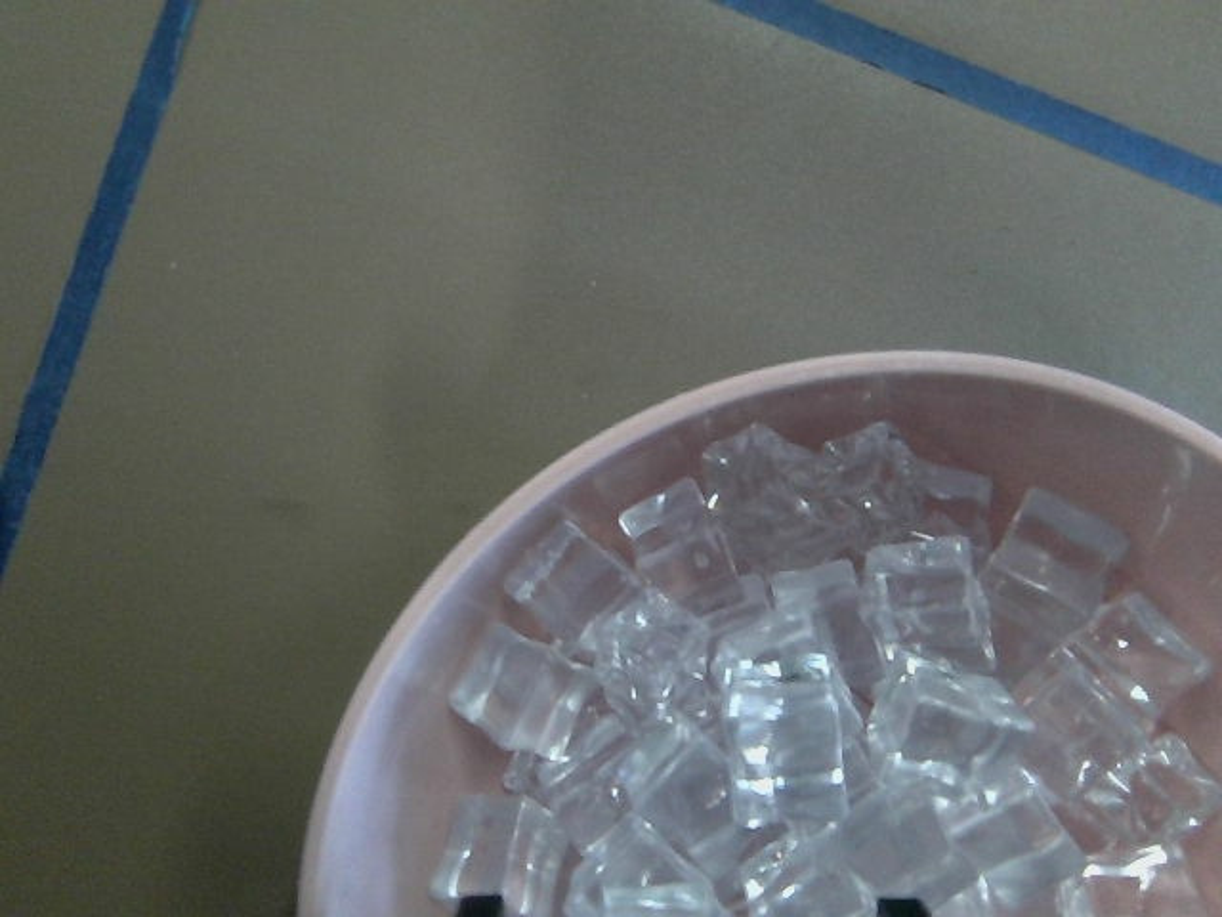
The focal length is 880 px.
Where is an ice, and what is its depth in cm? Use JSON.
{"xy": [506, 845], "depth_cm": 20.1}
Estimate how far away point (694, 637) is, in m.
0.190
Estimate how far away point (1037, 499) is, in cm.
19.6
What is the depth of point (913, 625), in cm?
19.0
